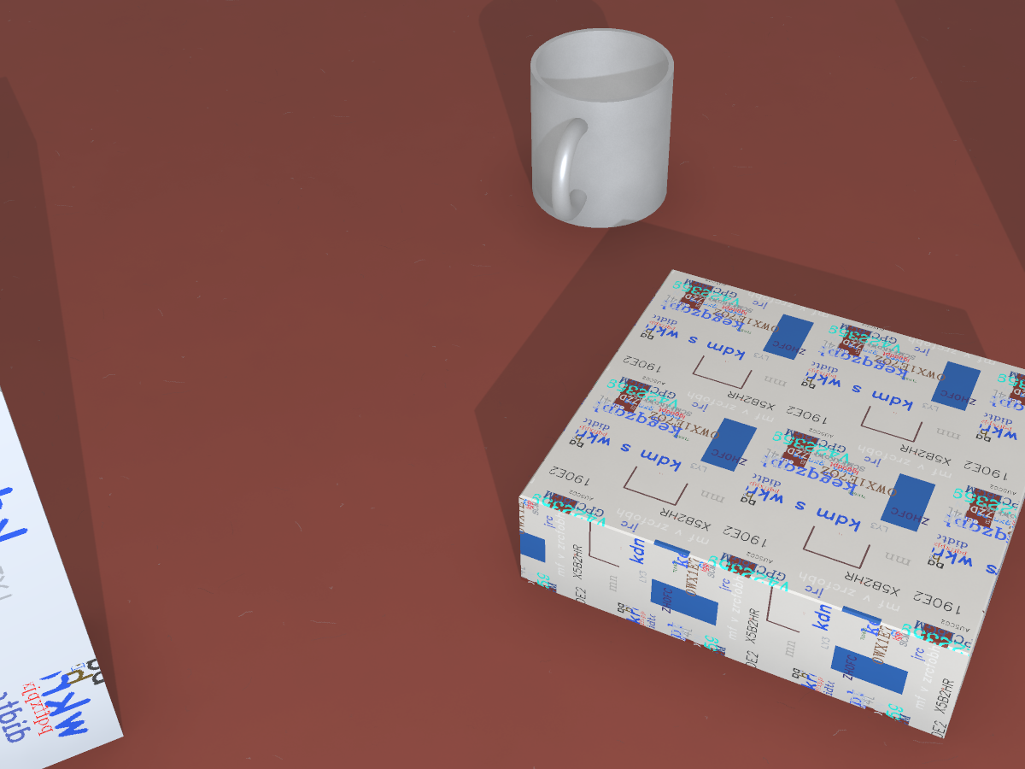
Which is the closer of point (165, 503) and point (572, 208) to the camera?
point (165, 503)

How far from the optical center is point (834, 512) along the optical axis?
1.984 feet

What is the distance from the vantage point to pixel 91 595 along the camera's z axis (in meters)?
0.653

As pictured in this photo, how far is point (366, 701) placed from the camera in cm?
60.8

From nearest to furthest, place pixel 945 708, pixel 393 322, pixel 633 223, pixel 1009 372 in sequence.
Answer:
pixel 945 708
pixel 1009 372
pixel 393 322
pixel 633 223

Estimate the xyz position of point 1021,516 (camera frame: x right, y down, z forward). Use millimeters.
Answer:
(235, 61, 675)

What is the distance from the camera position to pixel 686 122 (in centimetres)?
92.4

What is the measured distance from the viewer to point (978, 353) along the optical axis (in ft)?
2.487

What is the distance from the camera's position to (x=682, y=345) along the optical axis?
683 millimetres

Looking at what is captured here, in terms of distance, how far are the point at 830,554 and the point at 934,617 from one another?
47 mm

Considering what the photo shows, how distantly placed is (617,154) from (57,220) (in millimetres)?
332

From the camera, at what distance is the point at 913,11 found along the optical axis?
1.021m

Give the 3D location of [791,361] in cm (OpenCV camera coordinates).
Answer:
(12.8, -1.1, 67.4)

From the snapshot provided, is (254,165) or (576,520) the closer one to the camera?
(576,520)

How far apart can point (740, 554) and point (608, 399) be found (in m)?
0.104

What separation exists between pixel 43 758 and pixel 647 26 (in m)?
0.650

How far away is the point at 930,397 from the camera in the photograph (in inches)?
25.73

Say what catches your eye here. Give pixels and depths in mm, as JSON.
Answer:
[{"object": "box", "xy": [788, 495], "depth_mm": 612}]
